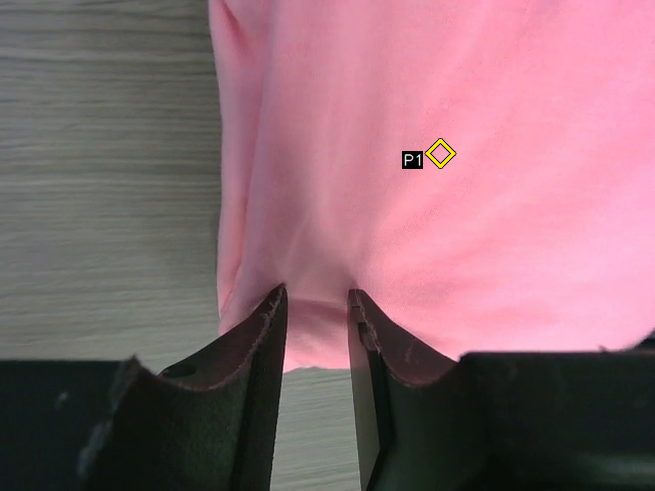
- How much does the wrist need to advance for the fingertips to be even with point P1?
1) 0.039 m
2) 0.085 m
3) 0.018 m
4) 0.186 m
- 1
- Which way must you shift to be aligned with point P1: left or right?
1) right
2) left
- 1
